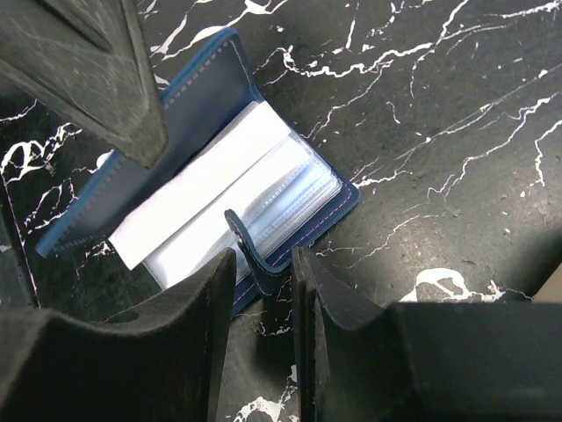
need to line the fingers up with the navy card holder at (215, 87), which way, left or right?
Left!
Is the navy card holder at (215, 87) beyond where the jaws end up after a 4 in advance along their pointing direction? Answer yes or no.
no
